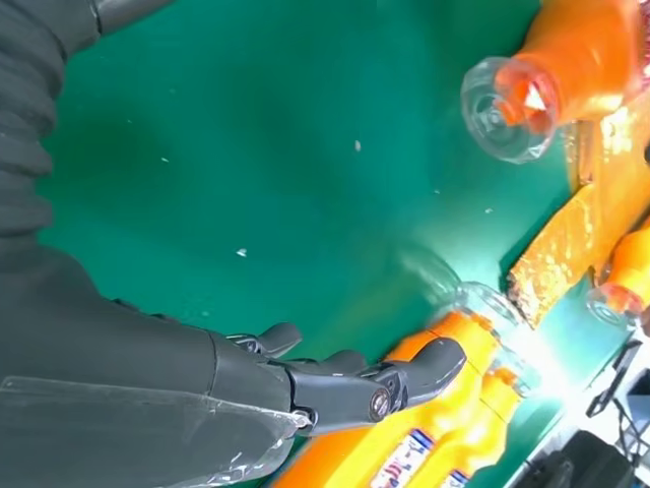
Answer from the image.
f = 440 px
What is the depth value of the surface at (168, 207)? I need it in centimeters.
I'd say 22.1 cm.
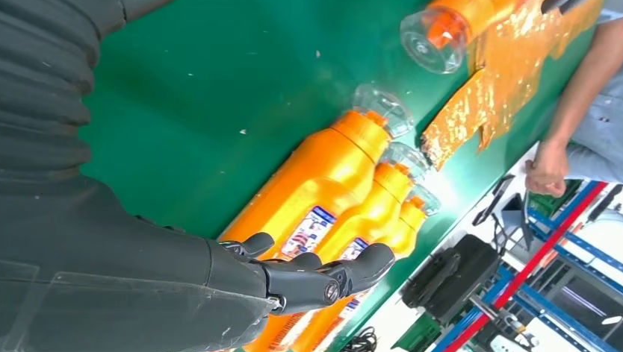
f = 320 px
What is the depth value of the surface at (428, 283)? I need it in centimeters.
I'd say 82.3 cm.
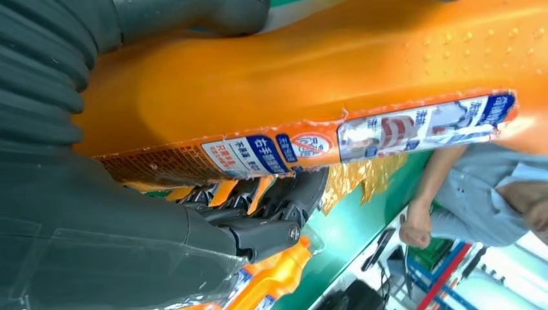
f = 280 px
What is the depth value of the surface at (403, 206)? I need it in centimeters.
I'd say 88.4 cm.
